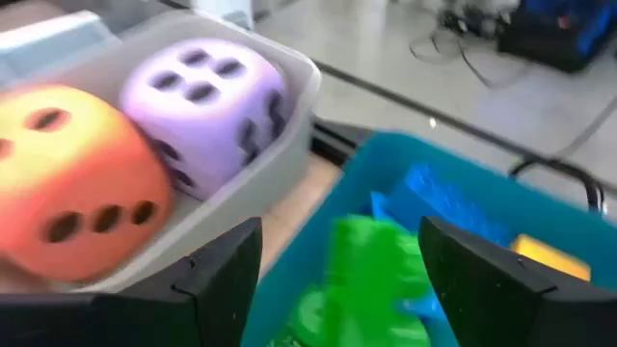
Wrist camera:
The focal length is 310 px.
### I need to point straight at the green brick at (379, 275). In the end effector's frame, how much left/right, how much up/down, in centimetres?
1.9 centimetres right; 2.9 centimetres down

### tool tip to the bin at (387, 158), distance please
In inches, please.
3.3 inches

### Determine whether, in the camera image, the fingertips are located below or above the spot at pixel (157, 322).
above

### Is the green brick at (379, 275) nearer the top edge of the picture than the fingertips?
no

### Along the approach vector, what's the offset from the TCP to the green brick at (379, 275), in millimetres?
12 millimetres

